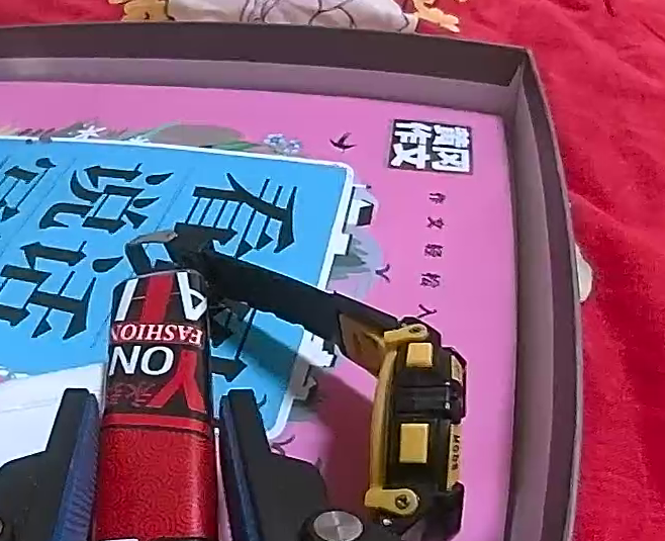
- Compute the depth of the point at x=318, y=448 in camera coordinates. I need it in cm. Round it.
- roughly 15 cm
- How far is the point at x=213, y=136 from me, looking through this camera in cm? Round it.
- roughly 24 cm
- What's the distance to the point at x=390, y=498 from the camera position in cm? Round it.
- roughly 10 cm
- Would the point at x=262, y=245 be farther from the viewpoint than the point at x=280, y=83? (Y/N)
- N
